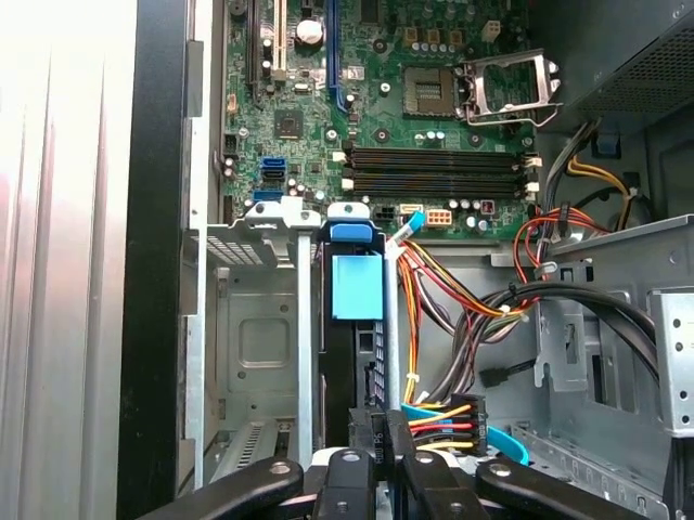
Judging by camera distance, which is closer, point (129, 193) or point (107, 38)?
point (129, 193)

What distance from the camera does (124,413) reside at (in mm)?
144

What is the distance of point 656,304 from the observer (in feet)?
0.612

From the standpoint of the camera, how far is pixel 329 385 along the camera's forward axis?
0.571ft

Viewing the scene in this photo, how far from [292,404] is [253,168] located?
176mm

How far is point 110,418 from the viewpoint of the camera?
0.307 m

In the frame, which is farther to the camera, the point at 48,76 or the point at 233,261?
the point at 48,76

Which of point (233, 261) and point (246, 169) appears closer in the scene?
point (233, 261)

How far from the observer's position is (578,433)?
0.295 meters

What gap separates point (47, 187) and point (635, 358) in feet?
1.352

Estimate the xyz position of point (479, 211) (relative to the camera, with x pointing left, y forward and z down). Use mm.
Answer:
(-102, 331, -42)

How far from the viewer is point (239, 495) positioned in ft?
0.308

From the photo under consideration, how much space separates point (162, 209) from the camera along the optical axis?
0.152 metres

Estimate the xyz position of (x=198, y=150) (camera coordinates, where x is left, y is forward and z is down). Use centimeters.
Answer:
(5.7, 16.4, -4.4)

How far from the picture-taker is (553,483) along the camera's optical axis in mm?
101

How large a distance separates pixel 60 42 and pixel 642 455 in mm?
485

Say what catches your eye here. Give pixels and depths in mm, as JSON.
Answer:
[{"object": "disk", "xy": [357, 325], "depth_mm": 177}]

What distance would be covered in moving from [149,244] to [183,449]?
74 mm
